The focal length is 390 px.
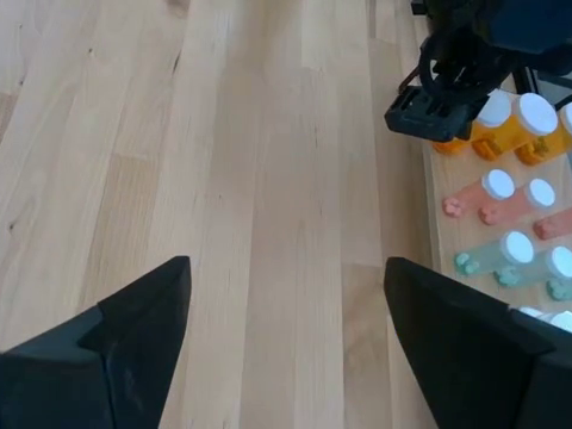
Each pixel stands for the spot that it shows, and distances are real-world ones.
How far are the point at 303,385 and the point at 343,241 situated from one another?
0.144 metres

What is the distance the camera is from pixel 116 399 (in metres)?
0.061

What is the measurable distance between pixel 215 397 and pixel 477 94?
0.315 metres

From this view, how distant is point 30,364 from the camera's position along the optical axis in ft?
0.130

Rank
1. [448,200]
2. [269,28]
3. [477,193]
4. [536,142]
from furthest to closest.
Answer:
[269,28], [536,142], [448,200], [477,193]

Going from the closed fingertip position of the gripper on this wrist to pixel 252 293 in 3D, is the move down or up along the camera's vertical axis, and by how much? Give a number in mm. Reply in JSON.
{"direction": "down", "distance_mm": 53}

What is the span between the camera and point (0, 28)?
14.15 inches

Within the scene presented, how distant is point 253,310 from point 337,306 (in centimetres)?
8.4

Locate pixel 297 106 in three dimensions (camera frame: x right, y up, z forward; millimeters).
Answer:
(12, 123, 449)

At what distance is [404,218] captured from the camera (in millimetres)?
441

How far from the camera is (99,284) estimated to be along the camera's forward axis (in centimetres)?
31.1

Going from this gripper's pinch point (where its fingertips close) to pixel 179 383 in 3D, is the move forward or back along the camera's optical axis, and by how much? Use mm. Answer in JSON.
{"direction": "forward", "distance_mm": 197}

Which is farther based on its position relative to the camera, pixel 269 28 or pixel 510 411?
pixel 269 28

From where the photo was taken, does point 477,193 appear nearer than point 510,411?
No

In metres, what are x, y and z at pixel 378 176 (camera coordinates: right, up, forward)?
(0.103, 0.042, 0.451)

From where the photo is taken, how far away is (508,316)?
0.076 metres

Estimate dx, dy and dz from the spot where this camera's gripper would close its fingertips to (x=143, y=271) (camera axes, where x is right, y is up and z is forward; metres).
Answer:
(-0.124, -0.030, 0.217)

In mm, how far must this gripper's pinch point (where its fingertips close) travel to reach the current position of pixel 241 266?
254

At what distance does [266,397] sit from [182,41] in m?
0.377

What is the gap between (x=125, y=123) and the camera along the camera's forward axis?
36.9 cm

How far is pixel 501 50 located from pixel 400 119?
0.266 feet

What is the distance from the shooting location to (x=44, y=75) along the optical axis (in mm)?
357

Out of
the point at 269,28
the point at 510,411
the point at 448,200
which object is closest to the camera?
the point at 510,411

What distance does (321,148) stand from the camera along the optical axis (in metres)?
0.439

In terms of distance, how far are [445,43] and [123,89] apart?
11.62 inches

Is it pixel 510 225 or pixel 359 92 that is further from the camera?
pixel 359 92

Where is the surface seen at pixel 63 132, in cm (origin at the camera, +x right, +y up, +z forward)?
(-20.8, 7.6, 34.5)
